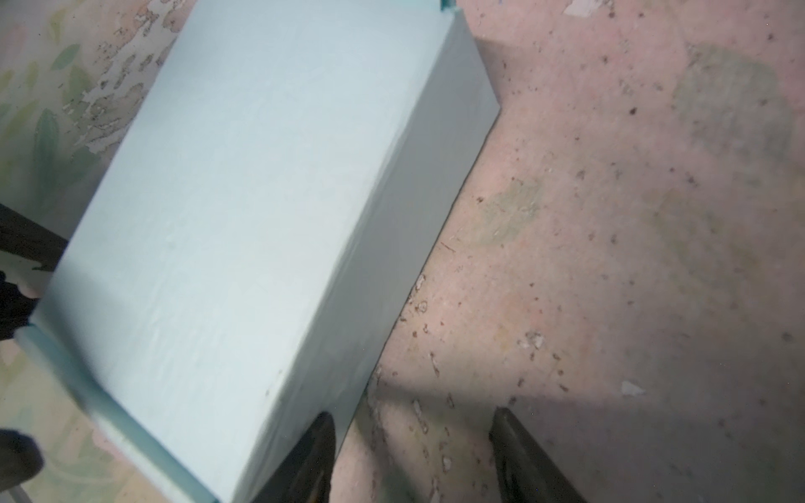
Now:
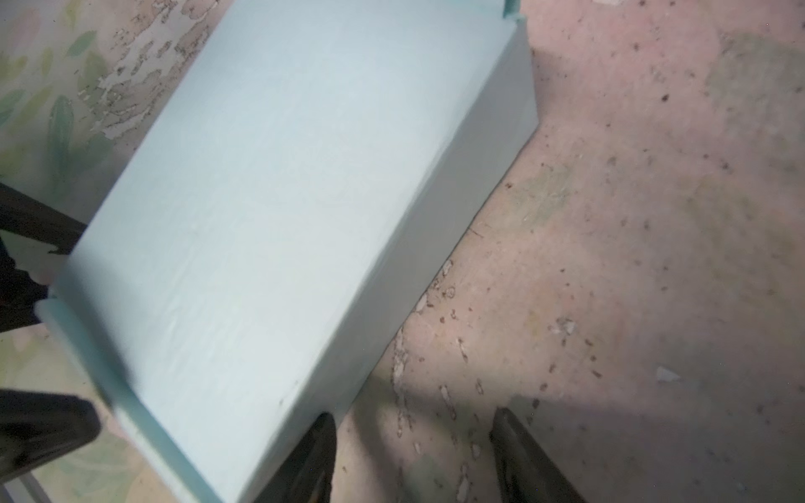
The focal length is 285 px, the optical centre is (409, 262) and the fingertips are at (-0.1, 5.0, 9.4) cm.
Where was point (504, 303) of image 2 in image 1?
[474, 317]
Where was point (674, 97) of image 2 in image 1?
[642, 111]
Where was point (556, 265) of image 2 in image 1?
[525, 280]
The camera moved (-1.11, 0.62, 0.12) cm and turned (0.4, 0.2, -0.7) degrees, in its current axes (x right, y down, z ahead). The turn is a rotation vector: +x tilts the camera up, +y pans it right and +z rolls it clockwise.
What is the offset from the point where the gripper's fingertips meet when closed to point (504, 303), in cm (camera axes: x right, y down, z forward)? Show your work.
In image 1: (474, 317)
Lens distortion: small
Corrected for the turn = (474, 317) rotated by (-0.4, -0.2, 0.7) degrees = (472, 320)
Shift in x = 472 − 504 = -32 px
Pixels from centre = 472 − 409 = 63 px
Depth = (focal length × move right − pixels from centre × move ahead) ÷ shift = (285 × (-1.11) − 63 × 0.12) ÷ (-32) = (-316.35 − 7.56) ÷ (-32) = -323.91 ÷ (-32) = 10.1 cm
Right of the camera ≈ 3.4 cm
Down from the camera ≈ 1.3 cm
Offset = (right, down, depth) − fingertips = (3.4, 1.3, 10.1) − (-0.1, 5.0, 9.4) = (3.5, -3.7, 0.7) cm
Between the fingers? no
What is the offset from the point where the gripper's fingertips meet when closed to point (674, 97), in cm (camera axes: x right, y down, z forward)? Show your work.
In image 1: (642, 111)
Lens distortion: small
Corrected for the turn = (642, 111) rotated by (-0.4, -0.2, 0.7) degrees = (641, 117)
Shift in x = 641 − 674 = -33 px
Pixels from centre = 641 − 409 = 232 px
Depth = (focal length × move right − pixels from centre × move ahead) ÷ shift = (285 × (-1.11) − 232 × 0.12) ÷ (-33) = (-316.35 − 27.84) ÷ (-33) = -344.19 ÷ (-33) = 10.4 cm
Right of the camera ≈ 9.7 cm
Down from the camera ≈ -5.7 cm
Offset = (right, down, depth) − fingertips = (9.7, -5.7, 10.4) − (-0.1, 5.0, 9.4) = (9.8, -10.7, 1.0) cm
Between the fingers? no
